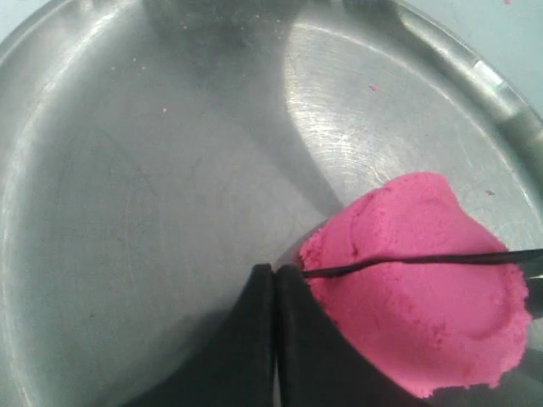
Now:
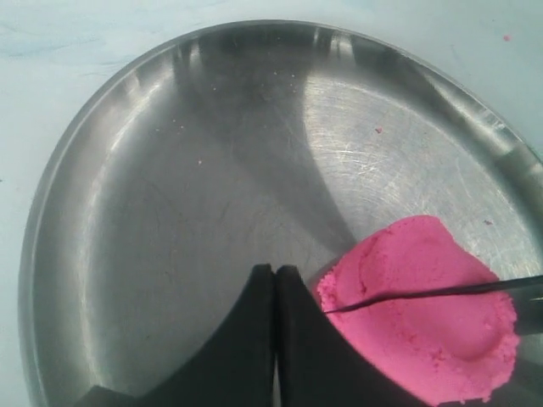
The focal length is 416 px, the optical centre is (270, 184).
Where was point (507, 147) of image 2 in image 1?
[511, 111]
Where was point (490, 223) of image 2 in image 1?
[493, 193]
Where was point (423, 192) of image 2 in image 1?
[422, 156]
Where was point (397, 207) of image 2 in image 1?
[393, 171]
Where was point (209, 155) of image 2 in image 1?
[177, 102]
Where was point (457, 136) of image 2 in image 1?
[458, 99]
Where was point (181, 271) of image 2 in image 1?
[138, 237]
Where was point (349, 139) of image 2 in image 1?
[341, 95]
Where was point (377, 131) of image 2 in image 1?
[372, 88]
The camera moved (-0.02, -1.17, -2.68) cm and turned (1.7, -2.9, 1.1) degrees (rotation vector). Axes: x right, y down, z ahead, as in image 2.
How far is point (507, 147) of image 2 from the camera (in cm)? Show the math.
In image 1: (511, 111)
Lens distortion: small
With the camera's turn undone = (511, 111) rotated by (-1.7, 2.9, -1.1) degrees = (537, 117)
Disparity in x = 537 − 507 = 30 px
Pixels from centre = 537 − 270 = 267 px
Depth = (focal length × move right − pixels from centre × move ahead) ÷ disparity = (416 × (-0.02) − 267 × (-2.68)) ÷ 30 = (-8.32 − (-715.56)) ÷ 30 = 707.24 ÷ 30 = 23.6 cm
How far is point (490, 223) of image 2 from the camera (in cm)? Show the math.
In image 1: (493, 193)
Lens distortion: small
With the camera's turn undone = (493, 193) rotated by (-1.7, 2.9, -1.1) degrees = (521, 201)
Disparity in x = 521 − 490 = 31 px
Pixels from centre = 521 − 270 = 251 px
Depth = (focal length × move right − pixels from centre × move ahead) ÷ disparity = (416 × (-0.02) − 251 × (-2.68)) ÷ 31 = (-8.32 − (-672.68)) ÷ 31 = 664.36 ÷ 31 = 21.4 cm
